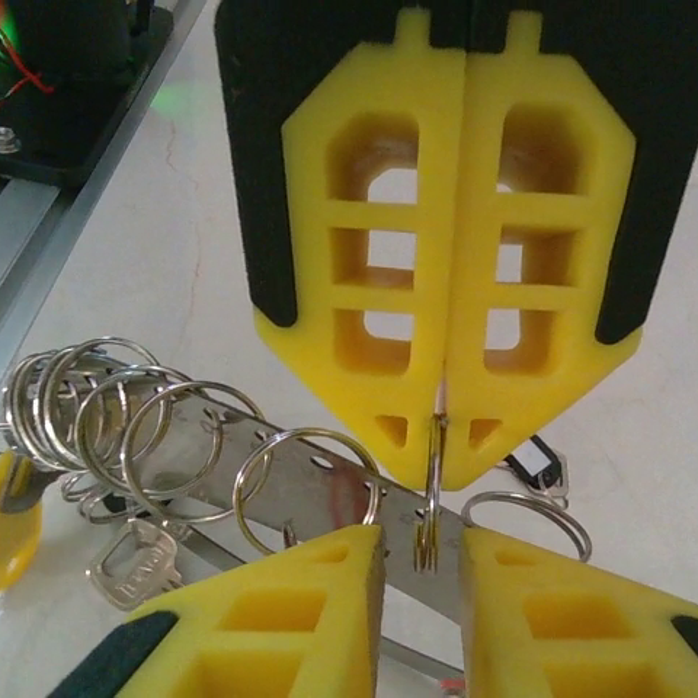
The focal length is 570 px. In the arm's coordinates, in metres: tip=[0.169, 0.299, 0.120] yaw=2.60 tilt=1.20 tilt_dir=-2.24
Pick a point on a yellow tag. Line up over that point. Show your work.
Yellow tag: at (0, 531)
Spot straight below the gripper: (312, 684)
Error right in the image ≈ -0.096 m
Error up in the image ≈ 0.029 m
Image right, in the arm's axes = (cos(yaw), sin(yaw)) = (cos(2.60), sin(2.60)) = (-0.857, 0.516)
Image up, in the arm's axes = (-sin(yaw), cos(yaw)) = (-0.516, -0.857)
Move = error right × image right + error up × image up = -0.096 × (-0.857, 0.516) + 0.029 × (-0.516, -0.857) = (0.067, -0.074) m
Goal = tip + move = (0.169, 0.299) + (0.067, -0.074) = (0.236, 0.225) m
Distance to move = √(0.067² + (-0.074)²) = 0.100 m
Lined up before moving (within 0.02 m)? 0.100 ≥ 0.02, so no
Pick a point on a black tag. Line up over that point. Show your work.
Black tag: at (538, 466)
Spot straight below the gripper: (312, 684)
Error right in the image ≈ 0.088 m
Error up in the image ≈ 0.089 m
Image right, in the arm's axes = (cos(yaw), sin(yaw)) = (cos(2.60), sin(2.60)) = (-0.857, 0.516)
Image up, in the arm's axes = (-sin(yaw), cos(yaw)) = (-0.516, -0.857)
Move = error right × image right + error up × image up = 0.088 × (-0.857, 0.516) + 0.089 × (-0.516, -0.857) = (-0.121, -0.031) m
Goal = tip + move = (0.169, 0.299) + (-0.121, -0.031) = (0.048, 0.268) m
Distance to move = √((-0.121)² + (-0.031)²) = 0.125 m
Lined up before moving (within 0.02 m)? 0.125 ≥ 0.02, so no
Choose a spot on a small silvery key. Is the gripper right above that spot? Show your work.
Small silvery key: at (127, 566)
Spot straight below the gripper: (312, 684)
Error right in the image ≈ -0.062 m
Error up in the image ≈ 0.028 m
Image right, in the arm's axes = (cos(yaw), sin(yaw)) = (cos(2.60), sin(2.60)) = (-0.857, 0.516)
Image up, in the arm's axes = (-sin(yaw), cos(yaw)) = (-0.516, -0.857)
Move = error right × image right + error up × image up = -0.062 × (-0.857, 0.516) + 0.028 × (-0.516, -0.857) = (0.039, -0.056) m
Goal = tip + move = (0.169, 0.299) + (0.039, -0.056) = (0.208, 0.243) m
Distance to move = √(0.039² + (-0.056)²) = 0.068 m
Lined up (within 0.02 m)? 0.068 ≥ 0.02, so no
